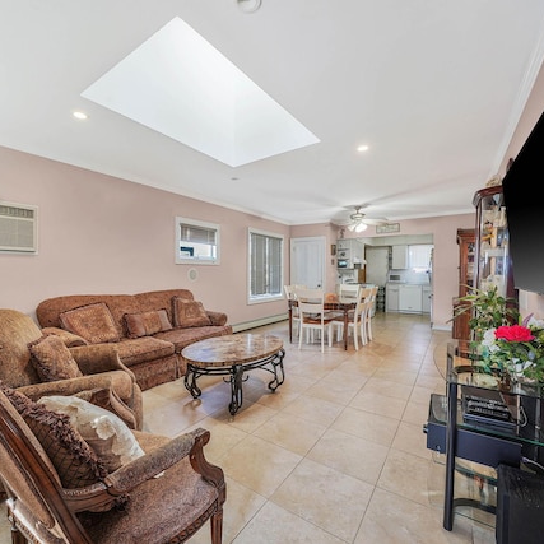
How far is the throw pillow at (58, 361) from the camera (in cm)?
180.3
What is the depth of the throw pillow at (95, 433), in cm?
103.2
